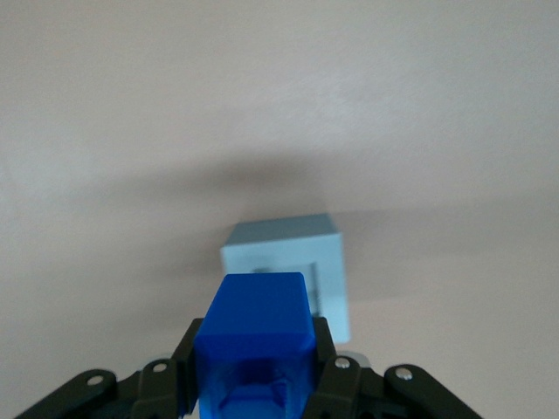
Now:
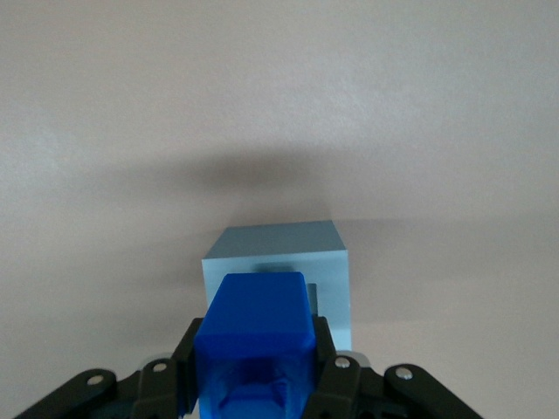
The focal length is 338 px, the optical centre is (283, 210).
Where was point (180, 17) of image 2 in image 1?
[191, 45]
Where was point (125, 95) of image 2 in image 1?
[145, 113]
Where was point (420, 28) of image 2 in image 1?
[395, 48]
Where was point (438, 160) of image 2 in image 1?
[415, 158]
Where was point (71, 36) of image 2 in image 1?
[98, 65]
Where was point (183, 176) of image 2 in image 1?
[198, 181]
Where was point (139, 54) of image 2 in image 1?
[156, 78]
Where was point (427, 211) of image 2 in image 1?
[408, 202]
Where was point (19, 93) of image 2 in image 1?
[55, 115]
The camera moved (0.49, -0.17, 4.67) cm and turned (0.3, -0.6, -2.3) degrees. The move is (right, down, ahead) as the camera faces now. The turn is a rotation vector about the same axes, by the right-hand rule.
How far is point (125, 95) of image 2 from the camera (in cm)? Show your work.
Same point in image 1: (145, 113)
Lens distortion: small
With the camera's turn undone = (145, 113) rotated by (-0.3, 0.6, 2.3) degrees = (153, 110)
Disparity in x = 153 − 125 = 28 px
Pixels from centre = 153 − 283 = -130 px
Depth = (focal length × move right − pixels from centre × move ahead) ÷ disparity = (338 × 0.49 − (-130) × 4.67) ÷ 28 = (165.62 − (-607.1)) ÷ 28 = 772.72 ÷ 28 = 27.6 cm
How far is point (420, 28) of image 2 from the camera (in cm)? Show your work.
Same point in image 1: (395, 48)
Lens distortion: small
With the camera's turn undone = (395, 48) rotated by (-0.3, 0.6, 2.3) degrees = (405, 54)
Disparity in y = 54 − 28 = 26 px
Pixels from centre = 54 − 210 = -156 px
Depth = (focal length × move down − pixels from centre × move ahead) ÷ disparity = (338 × (-0.17) − (-156) × 4.67) ÷ 26 = (-57.46 − (-728.52)) ÷ 26 = 671.06 ÷ 26 = 25.8 cm
